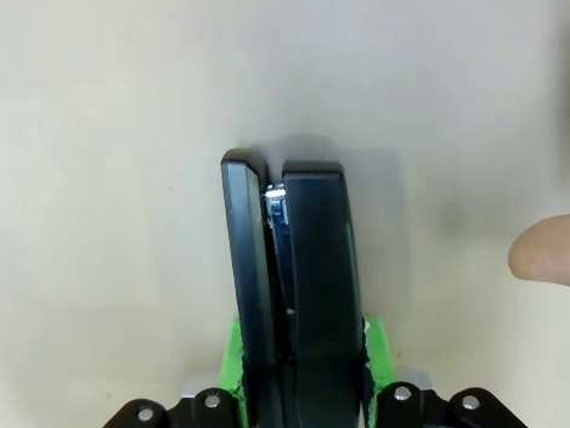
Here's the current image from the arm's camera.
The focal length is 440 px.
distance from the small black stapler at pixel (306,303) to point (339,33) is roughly 0.086 m
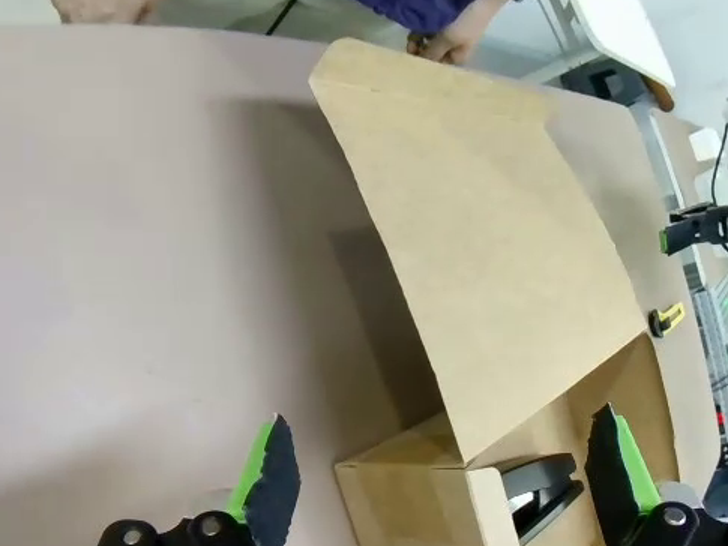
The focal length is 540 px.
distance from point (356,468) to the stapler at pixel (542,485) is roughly 0.149 m
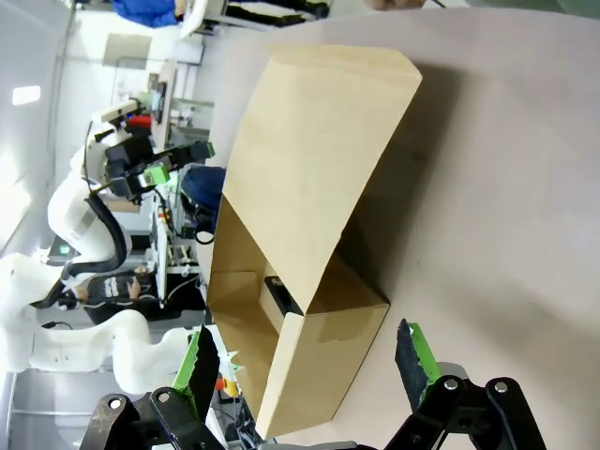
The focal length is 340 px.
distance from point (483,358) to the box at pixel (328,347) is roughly 0.126 m
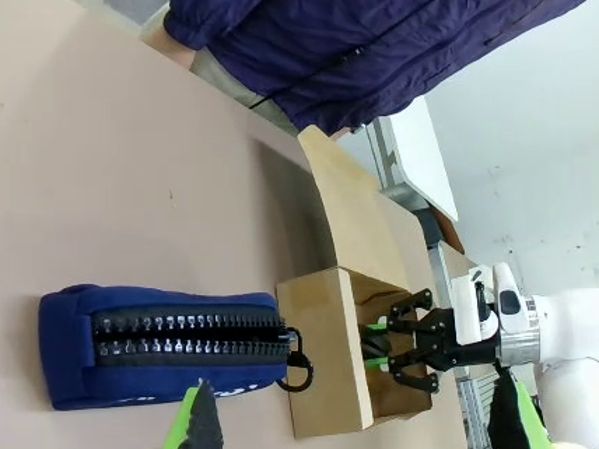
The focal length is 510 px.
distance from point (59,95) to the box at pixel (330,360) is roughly 0.380 m
